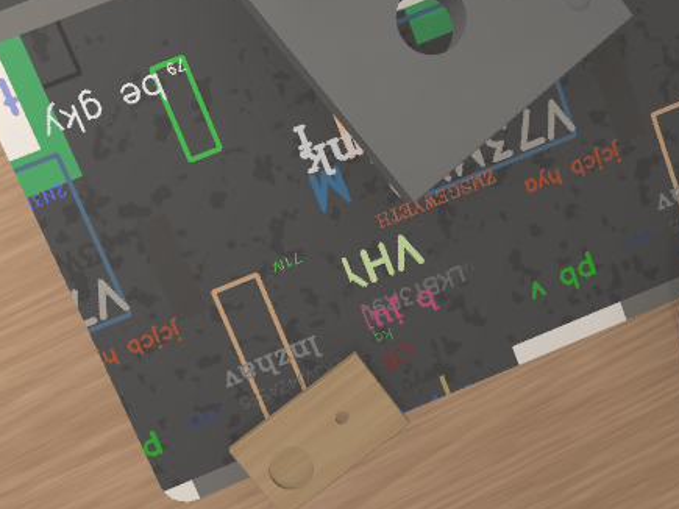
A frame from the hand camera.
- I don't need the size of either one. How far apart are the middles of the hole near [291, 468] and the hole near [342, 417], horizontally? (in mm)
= 34
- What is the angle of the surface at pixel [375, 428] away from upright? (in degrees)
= 90
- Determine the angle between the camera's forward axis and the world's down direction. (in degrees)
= 6
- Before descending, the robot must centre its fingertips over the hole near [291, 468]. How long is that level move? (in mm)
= 72
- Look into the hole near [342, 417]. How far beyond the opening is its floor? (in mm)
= 5
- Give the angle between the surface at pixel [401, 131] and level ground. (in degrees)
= 0
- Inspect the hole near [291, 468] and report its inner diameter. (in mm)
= 21
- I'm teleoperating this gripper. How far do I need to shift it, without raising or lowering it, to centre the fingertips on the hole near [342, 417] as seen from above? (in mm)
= 53
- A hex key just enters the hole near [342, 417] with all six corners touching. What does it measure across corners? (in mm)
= 6
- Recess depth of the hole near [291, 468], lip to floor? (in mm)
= 4
